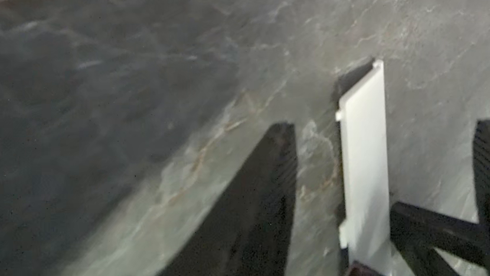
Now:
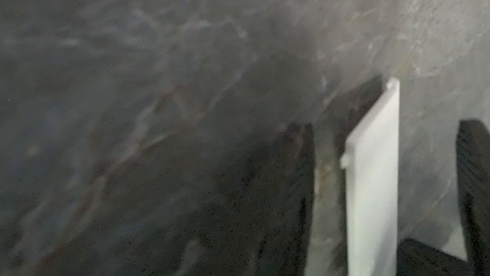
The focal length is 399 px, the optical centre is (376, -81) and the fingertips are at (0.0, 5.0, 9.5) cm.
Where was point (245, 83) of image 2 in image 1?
[288, 87]
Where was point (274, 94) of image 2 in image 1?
[306, 97]
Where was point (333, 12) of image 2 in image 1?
[345, 37]
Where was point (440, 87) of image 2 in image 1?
[428, 98]
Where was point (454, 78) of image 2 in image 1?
[439, 92]
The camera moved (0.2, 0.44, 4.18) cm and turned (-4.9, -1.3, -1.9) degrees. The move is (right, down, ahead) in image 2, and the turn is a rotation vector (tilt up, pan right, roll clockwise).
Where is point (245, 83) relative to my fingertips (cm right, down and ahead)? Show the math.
Match in image 1: (288, 87)
Lens distortion: small
Without the rotation = (288, 87) rotated by (4.9, 1.3, 1.9) degrees = (295, 45)
Disparity in x = 295 − 245 = 50 px
Pixels from centre = 295 − 376 = -81 px
Depth = (focal length × move right − pixels from centre × move ahead) / disparity = (399 × 0.2 − (-81) × 4.18) / 50 = (79.8 − (-338.58)) / 50 = 418.38 / 50 = 8.4 cm
Right of the camera ≈ -2.8 cm
Down from the camera ≈ 3.2 cm
From the fingertips = (right, down, depth) − fingertips = (-2.8, 3.2, 8.4) − (0.0, 5.0, 9.5) = (-2.8, -1.8, -1.1) cm
Between the fingers? no
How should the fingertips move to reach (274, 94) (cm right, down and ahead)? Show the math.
Match in image 1: (306, 97)
Lens distortion: small, but non-square pixels can throw off triangulation
Estimated depth ≈ 9.0 cm
Right of the camera ≈ -2.3 cm
Down from the camera ≈ 3.7 cm
From the fingertips = (right, down, depth) − fingertips = (-2.3, 3.7, 9.0) − (0.0, 5.0, 9.5) = (-2.3, -1.3, -0.5) cm
Between the fingers? maybe
